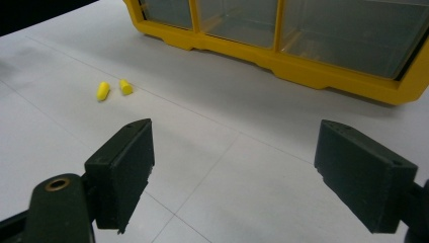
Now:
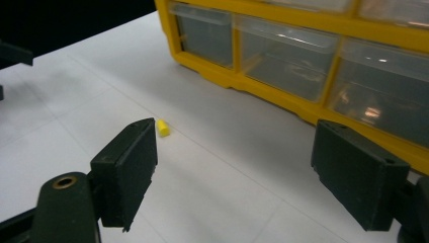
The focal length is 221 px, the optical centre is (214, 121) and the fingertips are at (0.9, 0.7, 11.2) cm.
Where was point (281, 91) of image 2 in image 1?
[239, 44]
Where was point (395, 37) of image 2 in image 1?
out of view
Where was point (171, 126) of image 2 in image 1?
[134, 85]
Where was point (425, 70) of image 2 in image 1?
out of view
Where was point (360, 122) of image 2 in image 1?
[312, 60]
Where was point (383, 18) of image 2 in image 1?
out of view
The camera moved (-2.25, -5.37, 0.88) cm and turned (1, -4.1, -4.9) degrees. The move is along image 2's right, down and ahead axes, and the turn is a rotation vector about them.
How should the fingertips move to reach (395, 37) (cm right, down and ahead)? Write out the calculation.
Match in image 1: out of view, so can't triangulate
Depth ≈ 16.5 cm
Right of the camera ≈ 13.7 cm
Down from the camera ≈ -6.3 cm
From the fingertips = (right, down, depth) - fingertips = (13.7, -6.3, 16.5) - (0.9, 0.7, 11.2) = (12.8, -7.0, 5.3) cm
Between the fingers? no
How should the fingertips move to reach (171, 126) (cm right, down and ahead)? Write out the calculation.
Match in image 1: (134, 85)
Lens distortion: small
Without the rotation = (134, 85) rotated by (-1, 4.1, 4.9) degrees = (155, 84)
Parallax in y = 84 - 126 = -42 px
Pixels from centre = 84 - 121 = -37 px
Depth = (focal length · move down - pixels from centre · move ahead) / parallax = (221 · (-5.37) - (-37) · 0.88) / (-42) = (-1186.77 - (-32.56)) / (-42) = -1154.21 / (-42) = 27.5 cm
Right of the camera = (x - centre x) · depth / focal length = (171 - 214) · 27.5 / 221 = -5.4 cm
Down from the camera = (y - centre y) · depth / focal length = (126 - 121) · 27.5 / 221 = 0.6 cm
From the fingertips = (right, down, depth) - fingertips = (-5.4, 0.6, 27.5) - (0.9, 0.7, 11.2) = (-6.3, -0.1, 16.3) cm
Between the fingers? no
